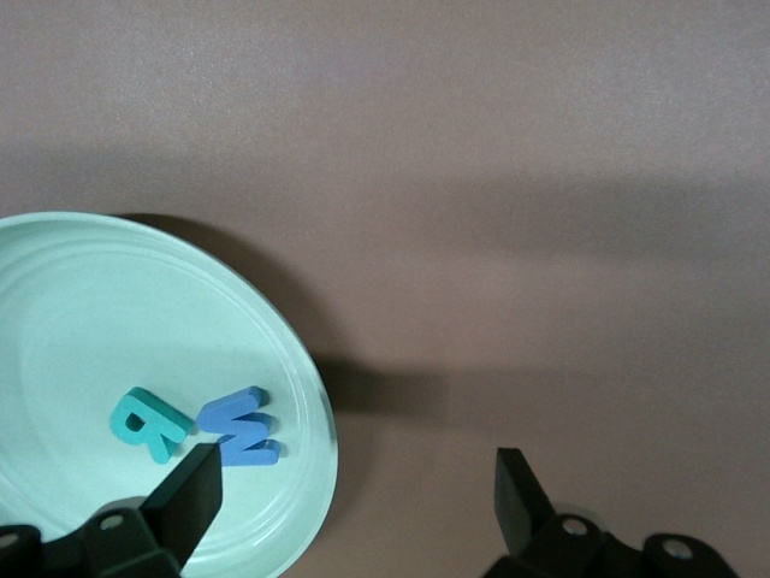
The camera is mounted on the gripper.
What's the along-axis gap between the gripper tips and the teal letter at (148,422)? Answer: about 1.9 inches
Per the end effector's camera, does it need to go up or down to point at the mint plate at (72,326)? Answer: up
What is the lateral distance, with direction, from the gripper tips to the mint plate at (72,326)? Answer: left by 5.3 inches
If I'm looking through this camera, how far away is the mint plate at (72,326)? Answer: about 8.3 inches
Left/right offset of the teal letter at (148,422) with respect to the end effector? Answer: left by 4.0 inches
